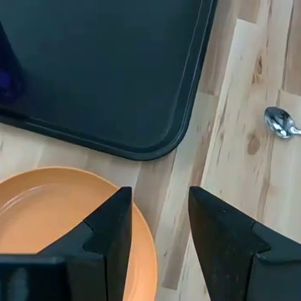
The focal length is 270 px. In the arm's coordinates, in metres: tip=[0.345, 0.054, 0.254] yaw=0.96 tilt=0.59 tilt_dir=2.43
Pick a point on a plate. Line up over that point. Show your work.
Plate: at (29, 221)
Spot straight below the gripper: (134, 213)
Gap right in the image ≈ -0.135 m
Gap up in the image ≈ -0.011 m
Image right, in the arm's axes = (cos(yaw), sin(yaw)) = (cos(0.96), sin(0.96)) = (0.574, 0.819)
Image up, in the arm's axes = (-sin(yaw), cos(yaw)) = (-0.819, 0.574)
Move = gap right * image right + gap up * image up = -0.135 * (0.574, 0.819) + (-0.011) * (-0.819, 0.574) = (-0.068, -0.117) m
Goal = tip + move = (0.345, 0.054) + (-0.068, -0.117) = (0.277, -0.063) m
Length of the move = sqrt((-0.068)^2 + (-0.117)^2) = 0.135 m
Lined up already (within 0.02 m)? 0.135 >= 0.02, so no
